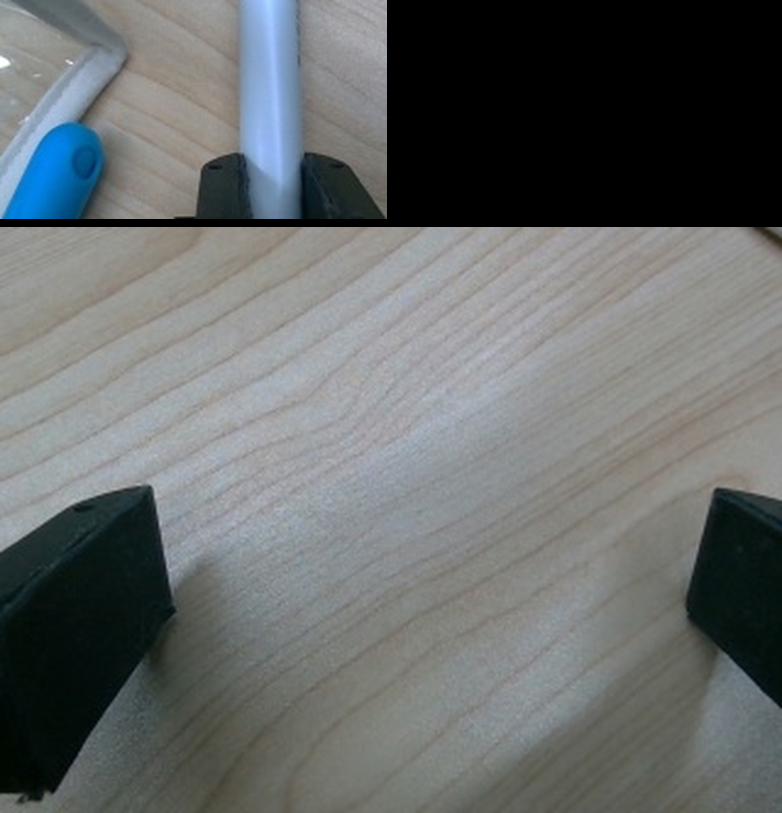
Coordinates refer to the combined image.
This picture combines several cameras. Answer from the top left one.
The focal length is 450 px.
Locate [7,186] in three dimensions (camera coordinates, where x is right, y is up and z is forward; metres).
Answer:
(-0.047, -0.020, 0.117)

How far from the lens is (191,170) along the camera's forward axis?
117mm

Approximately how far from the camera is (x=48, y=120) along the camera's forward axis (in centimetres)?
12.1

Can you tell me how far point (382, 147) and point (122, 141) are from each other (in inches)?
2.65

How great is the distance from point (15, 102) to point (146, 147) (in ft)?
0.132

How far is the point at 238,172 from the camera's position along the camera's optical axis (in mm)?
85

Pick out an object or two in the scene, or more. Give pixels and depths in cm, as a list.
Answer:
- white black-capped marker [270,67]: 9.2 cm

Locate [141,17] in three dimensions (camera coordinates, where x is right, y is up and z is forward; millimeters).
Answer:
(-14, 25, 130)

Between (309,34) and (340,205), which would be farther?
(309,34)

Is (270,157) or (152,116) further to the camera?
(152,116)

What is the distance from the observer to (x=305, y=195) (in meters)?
0.085

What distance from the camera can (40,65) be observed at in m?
0.133

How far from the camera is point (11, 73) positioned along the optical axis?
13.4 cm

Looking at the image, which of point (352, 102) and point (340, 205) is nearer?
point (340, 205)

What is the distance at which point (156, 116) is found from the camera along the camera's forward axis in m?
0.122

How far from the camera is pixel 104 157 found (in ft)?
0.402

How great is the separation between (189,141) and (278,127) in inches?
1.41

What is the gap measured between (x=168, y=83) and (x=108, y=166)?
0.027 metres
